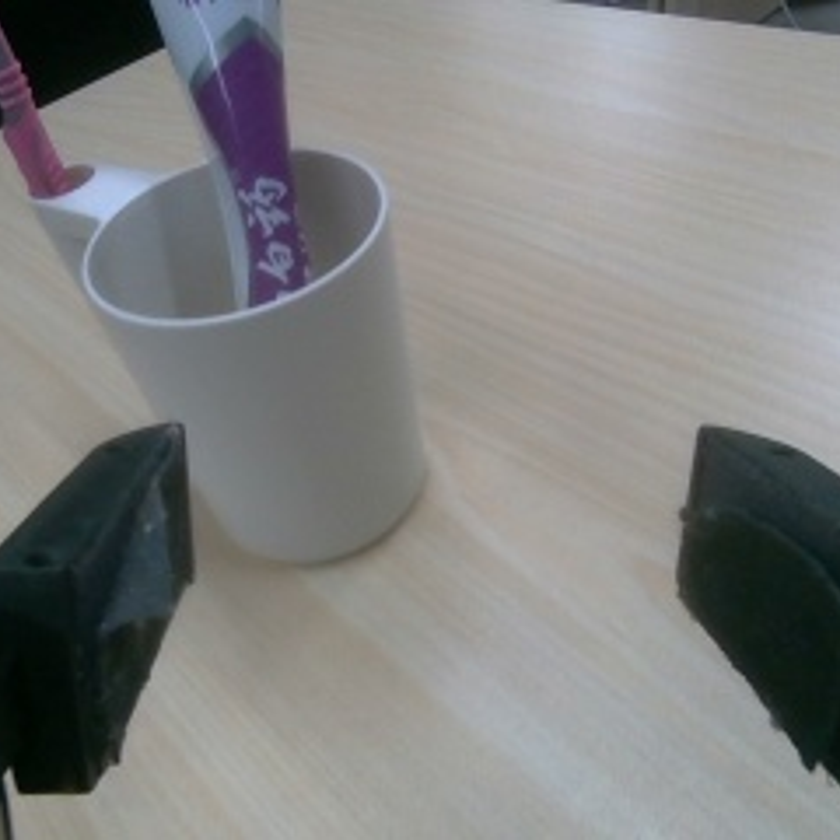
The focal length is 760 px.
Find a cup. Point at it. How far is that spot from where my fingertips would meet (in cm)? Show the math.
Where the fingertips would meet: at (425, 478), depth: about 11.2 cm
Cup: at (281, 379), depth: about 17.2 cm
Ahead = object depth - fingertip depth = 17.2 - 11.2 = 6.0 cm
Right of the fingertips: about -2.8 cm
Down from the fingertips: about -1.8 cm
Straight-line distance = sqrt(ahead^2 + right^2 + down^2) = sqrt(6.0^2 + (-2.8)^2 + (-1.8)^2) = 6.9 cm
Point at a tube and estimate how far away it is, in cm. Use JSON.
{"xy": [246, 141], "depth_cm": 17.4}
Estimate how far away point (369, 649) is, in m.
0.204
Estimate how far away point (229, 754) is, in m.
0.191
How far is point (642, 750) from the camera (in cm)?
17.4
